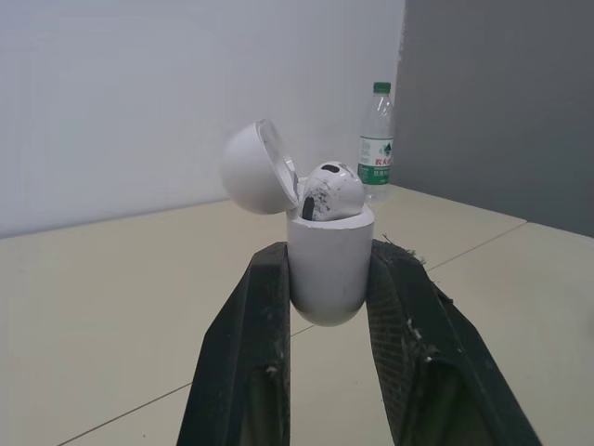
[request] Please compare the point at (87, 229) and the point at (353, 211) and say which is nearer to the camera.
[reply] the point at (353, 211)
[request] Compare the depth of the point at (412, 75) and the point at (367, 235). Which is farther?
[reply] the point at (412, 75)
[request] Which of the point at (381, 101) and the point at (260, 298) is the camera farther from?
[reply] the point at (381, 101)
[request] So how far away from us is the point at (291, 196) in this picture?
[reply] 80 millimetres
